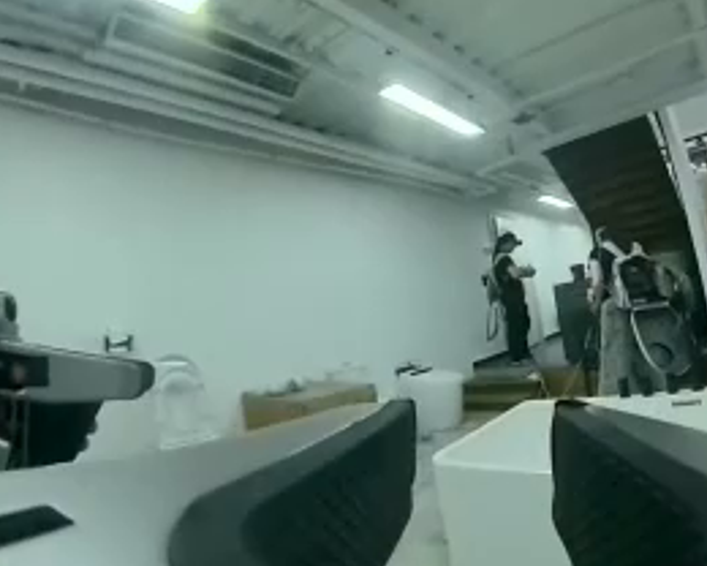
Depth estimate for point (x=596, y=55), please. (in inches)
~97.8 inches
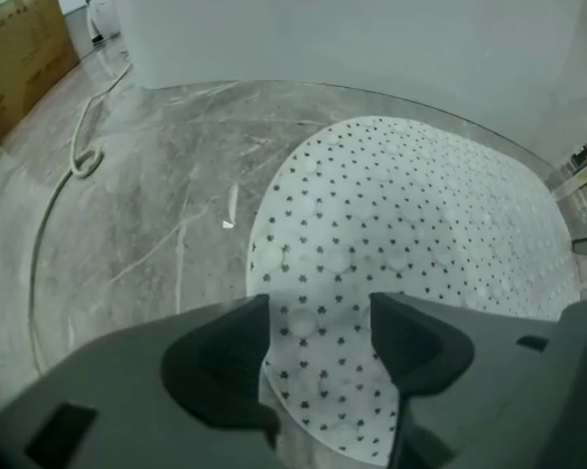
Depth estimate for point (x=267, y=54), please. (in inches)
~7.0 inches
